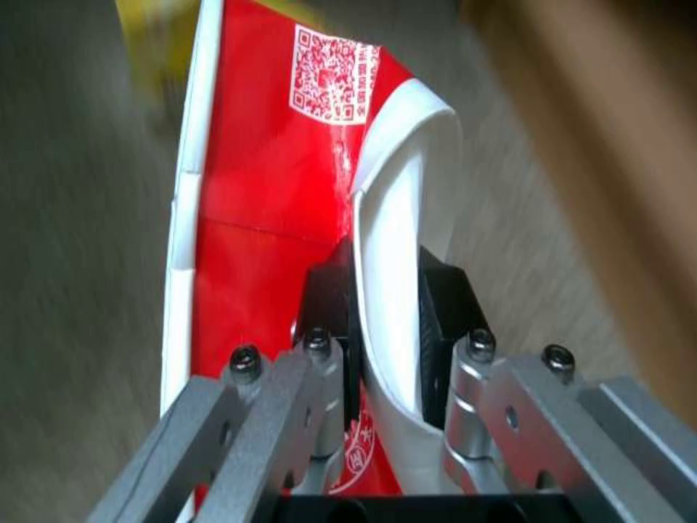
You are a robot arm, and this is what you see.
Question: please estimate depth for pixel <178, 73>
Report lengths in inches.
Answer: 12.2 in from the camera.

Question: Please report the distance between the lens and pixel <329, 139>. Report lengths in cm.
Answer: I'd estimate 14.0 cm.

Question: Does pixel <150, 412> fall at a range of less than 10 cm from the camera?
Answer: No.

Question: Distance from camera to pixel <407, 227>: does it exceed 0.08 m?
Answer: Yes.

